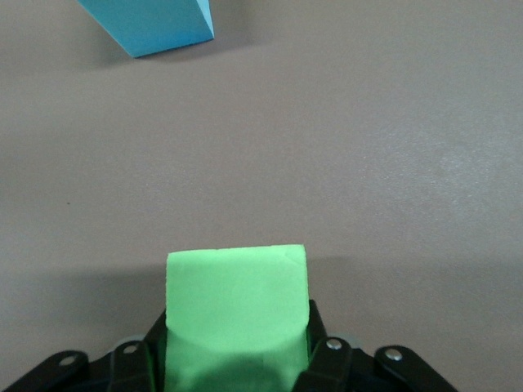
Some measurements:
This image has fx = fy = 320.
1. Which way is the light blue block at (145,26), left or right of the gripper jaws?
left
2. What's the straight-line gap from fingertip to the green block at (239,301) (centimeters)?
4.2 cm
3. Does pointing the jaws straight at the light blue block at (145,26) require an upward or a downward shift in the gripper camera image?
up
